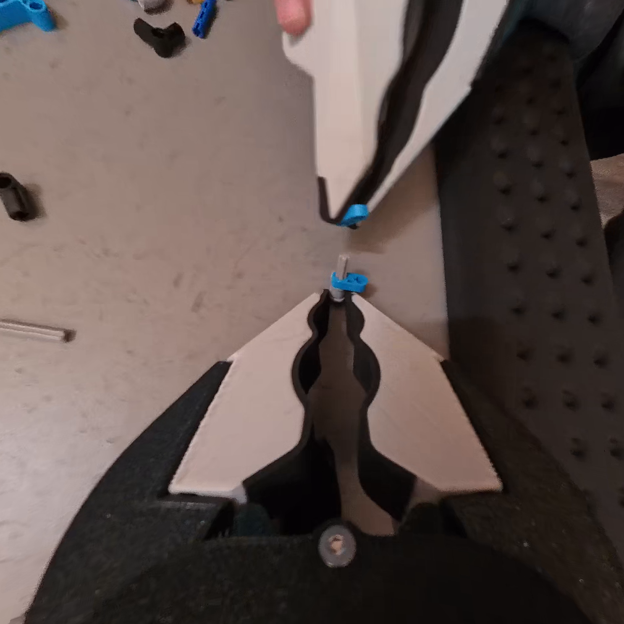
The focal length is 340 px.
Of the spot at pixel [455, 135] and the spot at pixel [591, 350], the one sitting further away is the spot at pixel [455, 135].
For the spot at pixel [299, 155] versus the spot at pixel [19, 582], closer to the camera is the spot at pixel [19, 582].
Looking through the camera, the spot at pixel [218, 333] is about 14.3 cm away.
As the crow flies, the spot at pixel [603, 394] to the spot at pixel [455, 135] is 15.3 cm.
Taking depth into account, the spot at pixel [35, 127] and the spot at pixel [218, 333] are 11.1 cm apart.
The distance from the camera to the spot at pixel [603, 394] is 14.9 cm.
